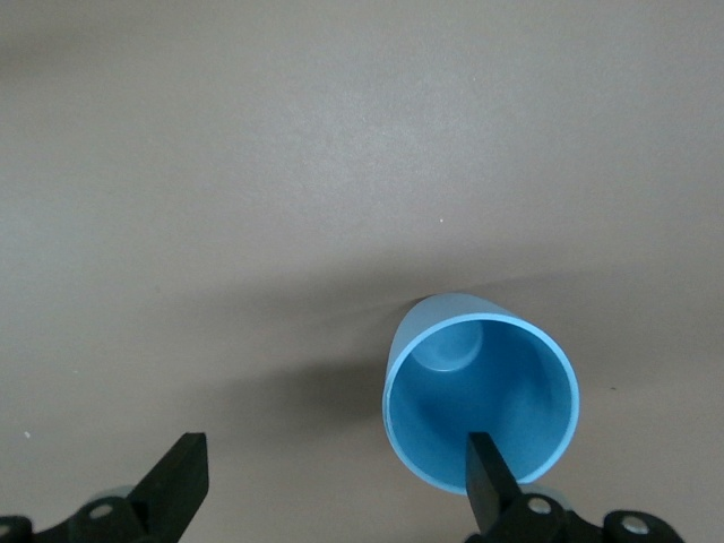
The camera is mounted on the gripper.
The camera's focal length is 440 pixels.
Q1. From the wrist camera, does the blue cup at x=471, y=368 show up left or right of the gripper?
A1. right

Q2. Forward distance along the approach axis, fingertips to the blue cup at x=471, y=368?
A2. 111 millimeters

